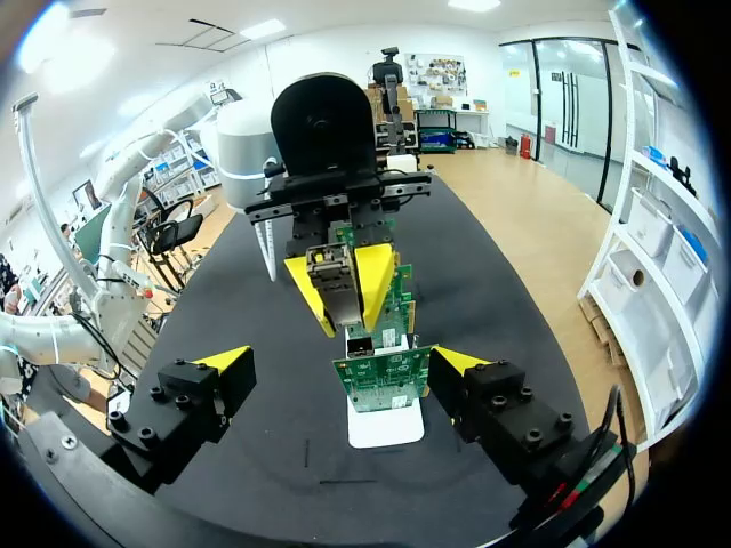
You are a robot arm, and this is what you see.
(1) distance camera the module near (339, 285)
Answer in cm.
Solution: Maybe 9.6cm.
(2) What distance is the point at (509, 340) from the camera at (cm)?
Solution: It's about 25.7cm away.
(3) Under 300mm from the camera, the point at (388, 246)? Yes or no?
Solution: Yes
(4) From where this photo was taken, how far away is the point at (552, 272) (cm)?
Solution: 119.5cm or so.
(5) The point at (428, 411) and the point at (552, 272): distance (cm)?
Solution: It comes to 159.5cm.
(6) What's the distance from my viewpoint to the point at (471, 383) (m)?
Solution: The depth is 0.066m.
